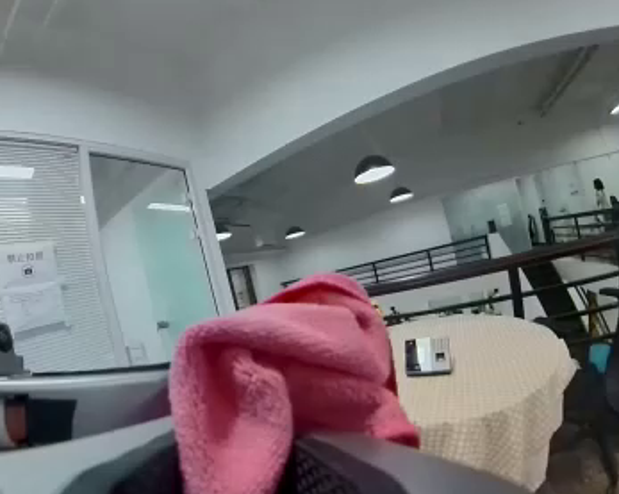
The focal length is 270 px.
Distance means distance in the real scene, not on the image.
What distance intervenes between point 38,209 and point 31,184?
18.0 cm

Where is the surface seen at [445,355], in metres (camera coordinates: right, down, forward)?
(0.513, 0.382, 0.931)

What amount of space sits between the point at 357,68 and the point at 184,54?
2.00 m

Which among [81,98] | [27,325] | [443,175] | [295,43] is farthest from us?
[443,175]

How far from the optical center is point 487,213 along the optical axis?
23.977ft

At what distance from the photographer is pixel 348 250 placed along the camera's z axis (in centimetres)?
836.1

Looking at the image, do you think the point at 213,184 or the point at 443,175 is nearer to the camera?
the point at 213,184

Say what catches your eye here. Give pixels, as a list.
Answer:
- cloth [261,414]

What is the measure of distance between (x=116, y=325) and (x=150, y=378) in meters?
1.81

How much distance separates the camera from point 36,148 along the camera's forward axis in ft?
3.85

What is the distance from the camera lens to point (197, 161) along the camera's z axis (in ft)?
8.33

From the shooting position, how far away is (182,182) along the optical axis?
2389 mm

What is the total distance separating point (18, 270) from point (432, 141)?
849.8 cm

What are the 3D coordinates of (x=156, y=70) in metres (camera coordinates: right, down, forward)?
(-1.520, -1.961, 2.338)

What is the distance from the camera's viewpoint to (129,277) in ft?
5.75

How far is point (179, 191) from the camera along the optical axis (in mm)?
2353

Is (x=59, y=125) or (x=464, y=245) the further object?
(x=464, y=245)

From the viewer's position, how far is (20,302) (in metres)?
0.92
